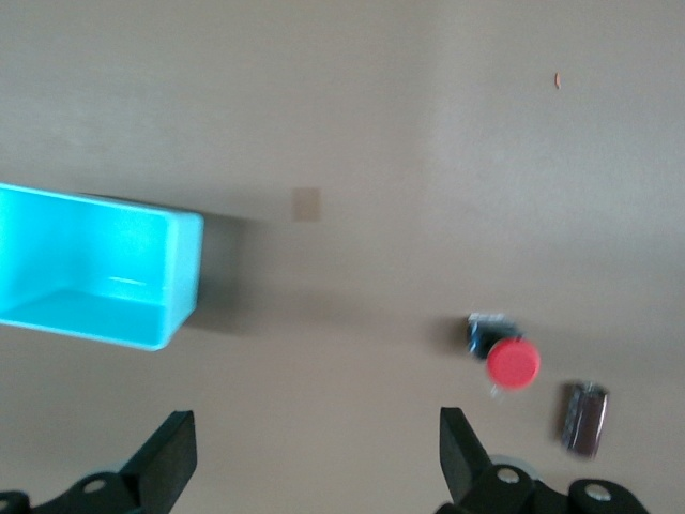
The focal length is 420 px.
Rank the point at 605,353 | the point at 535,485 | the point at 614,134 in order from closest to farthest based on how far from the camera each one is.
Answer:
the point at 535,485, the point at 614,134, the point at 605,353

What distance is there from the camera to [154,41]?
13.63 inches

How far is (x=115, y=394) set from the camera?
0.411 meters

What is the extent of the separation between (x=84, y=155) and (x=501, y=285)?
39.1 centimetres

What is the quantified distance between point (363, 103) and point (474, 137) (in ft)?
0.322

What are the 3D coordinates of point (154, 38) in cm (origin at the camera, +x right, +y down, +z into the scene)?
(-16.1, -18.8, 34.6)

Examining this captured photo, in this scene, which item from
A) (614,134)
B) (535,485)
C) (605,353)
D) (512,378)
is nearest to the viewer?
(535,485)

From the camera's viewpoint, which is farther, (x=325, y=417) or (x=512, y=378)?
(x=325, y=417)

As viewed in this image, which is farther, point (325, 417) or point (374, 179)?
point (325, 417)

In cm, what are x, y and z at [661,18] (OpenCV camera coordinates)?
(24.9, -19.1, 32.6)

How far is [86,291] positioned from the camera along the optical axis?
0.391 meters

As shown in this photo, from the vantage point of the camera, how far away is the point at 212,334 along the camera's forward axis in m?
0.394

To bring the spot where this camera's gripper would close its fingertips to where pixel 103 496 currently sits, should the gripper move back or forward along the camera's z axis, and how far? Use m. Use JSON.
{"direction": "back", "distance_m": 0.066}

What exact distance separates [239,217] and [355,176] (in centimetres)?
11.0

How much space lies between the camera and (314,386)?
1.309 ft

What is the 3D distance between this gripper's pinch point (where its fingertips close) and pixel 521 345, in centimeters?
19.8

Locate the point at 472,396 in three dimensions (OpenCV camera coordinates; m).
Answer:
(0.121, 0.129, 0.394)

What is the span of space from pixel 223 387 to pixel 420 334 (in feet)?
0.647

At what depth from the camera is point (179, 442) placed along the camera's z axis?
0.447 feet

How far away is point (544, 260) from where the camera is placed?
0.366 metres

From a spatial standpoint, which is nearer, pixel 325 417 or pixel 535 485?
pixel 535 485

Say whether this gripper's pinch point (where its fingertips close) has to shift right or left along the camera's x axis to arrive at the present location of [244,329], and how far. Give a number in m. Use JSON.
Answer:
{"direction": "left", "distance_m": 0.085}

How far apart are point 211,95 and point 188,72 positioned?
0.087 ft

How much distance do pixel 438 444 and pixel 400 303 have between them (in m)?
0.149

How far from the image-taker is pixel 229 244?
37.6 centimetres

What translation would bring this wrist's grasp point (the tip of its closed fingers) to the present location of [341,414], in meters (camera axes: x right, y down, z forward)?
(0.007, 0.087, 0.239)

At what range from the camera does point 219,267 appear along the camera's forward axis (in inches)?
14.99
